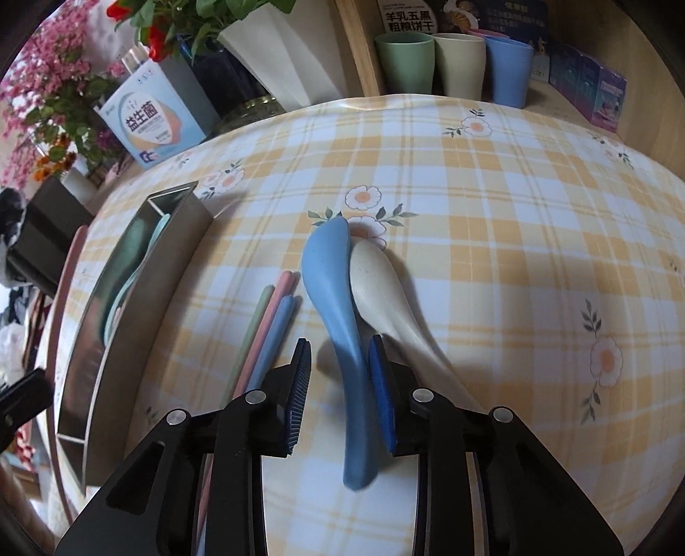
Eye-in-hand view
**Is the gap between the camera and point column 474, row 408 smaller than 5.5 cm? Answer yes or no.**
No

**How much is the distance from point column 474, row 408 to point column 221, row 330? (Unit: cm) Number only.**
15.1

**how much further is point column 408, row 116 than point column 420, row 393 from the cam
(Unit: cm) Number only.**
14.4

**Can you tell how far point column 431, row 299 is from the camera? (Unit: cm) Number only.**
13.3

**which of point column 221, row 330 and point column 321, row 295 does the camera see from farther away**
point column 221, row 330

